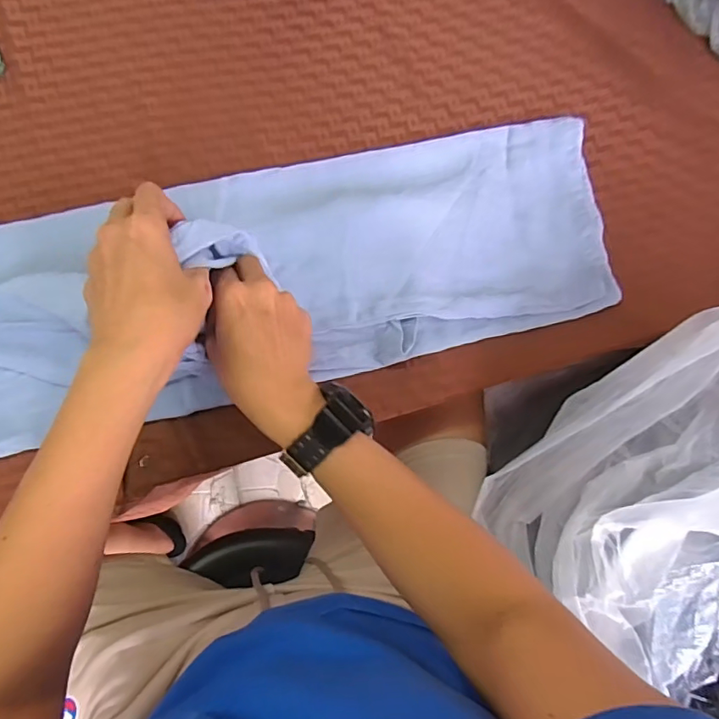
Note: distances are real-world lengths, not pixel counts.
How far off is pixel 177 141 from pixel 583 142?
0.395 meters

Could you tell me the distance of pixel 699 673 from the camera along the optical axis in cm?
35.9

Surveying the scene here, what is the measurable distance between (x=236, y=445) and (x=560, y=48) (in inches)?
20.42

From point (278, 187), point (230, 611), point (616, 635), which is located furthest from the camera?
point (278, 187)

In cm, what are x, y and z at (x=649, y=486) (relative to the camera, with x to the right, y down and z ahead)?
(22.5, 10.8, 43.8)

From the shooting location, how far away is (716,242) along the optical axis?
0.582 meters

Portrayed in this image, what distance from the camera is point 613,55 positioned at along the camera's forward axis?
0.618 meters

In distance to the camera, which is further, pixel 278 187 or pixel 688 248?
pixel 688 248

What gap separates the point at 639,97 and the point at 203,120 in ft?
1.432

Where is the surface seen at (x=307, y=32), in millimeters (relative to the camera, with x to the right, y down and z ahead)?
(-63, -318, 576)

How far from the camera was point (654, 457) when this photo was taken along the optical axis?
1.453 ft

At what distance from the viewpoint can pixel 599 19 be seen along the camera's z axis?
0.620 metres

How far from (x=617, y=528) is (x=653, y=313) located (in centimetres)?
24.3

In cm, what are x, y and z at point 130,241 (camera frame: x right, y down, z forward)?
(-14.2, -6.9, 30.8)

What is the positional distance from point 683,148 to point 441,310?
30.1 centimetres

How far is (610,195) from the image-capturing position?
58.2cm

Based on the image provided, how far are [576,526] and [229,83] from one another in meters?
0.515

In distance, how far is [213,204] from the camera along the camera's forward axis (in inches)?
19.13

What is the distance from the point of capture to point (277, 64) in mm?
560

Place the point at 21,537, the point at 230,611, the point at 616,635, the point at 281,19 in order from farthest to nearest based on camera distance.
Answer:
the point at 281,19, the point at 230,611, the point at 616,635, the point at 21,537

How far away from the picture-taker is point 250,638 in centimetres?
38.8

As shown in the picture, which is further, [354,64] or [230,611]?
[354,64]

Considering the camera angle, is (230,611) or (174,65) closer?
(230,611)
